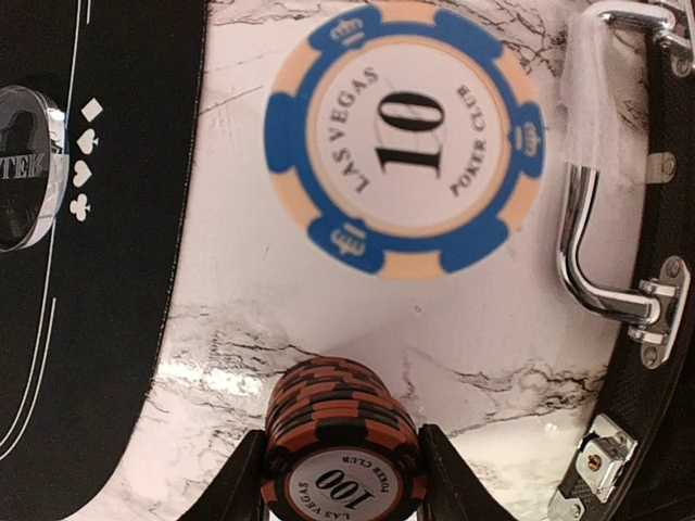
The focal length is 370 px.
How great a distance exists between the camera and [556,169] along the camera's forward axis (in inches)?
4.05

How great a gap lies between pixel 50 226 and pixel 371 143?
0.110m

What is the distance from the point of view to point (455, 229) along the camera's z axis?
0.088 meters

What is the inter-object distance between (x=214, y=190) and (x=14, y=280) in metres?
0.093

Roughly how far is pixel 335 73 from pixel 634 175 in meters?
0.110

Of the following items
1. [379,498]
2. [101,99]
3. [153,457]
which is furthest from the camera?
[153,457]

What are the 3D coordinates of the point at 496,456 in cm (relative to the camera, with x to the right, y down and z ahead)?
(5.9, 7.4, 11.7)

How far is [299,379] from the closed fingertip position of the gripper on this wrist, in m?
0.023

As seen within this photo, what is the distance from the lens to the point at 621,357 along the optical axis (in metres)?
0.106

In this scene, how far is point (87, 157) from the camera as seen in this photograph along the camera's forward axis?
100 millimetres

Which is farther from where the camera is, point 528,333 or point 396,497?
point 528,333

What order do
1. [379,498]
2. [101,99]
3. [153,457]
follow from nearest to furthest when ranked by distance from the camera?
[379,498] → [101,99] → [153,457]

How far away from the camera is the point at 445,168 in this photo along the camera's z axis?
83 millimetres

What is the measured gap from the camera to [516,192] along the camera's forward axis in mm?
87

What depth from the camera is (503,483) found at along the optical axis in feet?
0.392

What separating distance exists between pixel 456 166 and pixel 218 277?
7.3 centimetres

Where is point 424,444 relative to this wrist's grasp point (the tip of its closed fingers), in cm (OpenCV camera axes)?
(2.0, -0.5, -0.9)

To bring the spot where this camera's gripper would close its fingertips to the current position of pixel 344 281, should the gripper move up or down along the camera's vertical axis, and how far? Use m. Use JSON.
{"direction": "up", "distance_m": 0.045}

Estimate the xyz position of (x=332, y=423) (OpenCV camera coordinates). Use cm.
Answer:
(-0.1, 3.5, 7.4)

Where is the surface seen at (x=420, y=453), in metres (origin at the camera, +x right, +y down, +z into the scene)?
(0.019, 0.045, 0.078)

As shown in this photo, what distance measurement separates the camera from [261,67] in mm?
99

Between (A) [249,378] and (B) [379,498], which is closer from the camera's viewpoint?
(B) [379,498]

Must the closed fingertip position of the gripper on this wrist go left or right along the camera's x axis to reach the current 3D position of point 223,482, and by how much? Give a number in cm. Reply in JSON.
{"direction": "left", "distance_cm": 2.5}

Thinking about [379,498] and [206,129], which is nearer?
[379,498]

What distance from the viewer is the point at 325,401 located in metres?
0.084

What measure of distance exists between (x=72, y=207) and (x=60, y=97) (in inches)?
1.59

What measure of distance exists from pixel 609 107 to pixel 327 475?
13.0cm
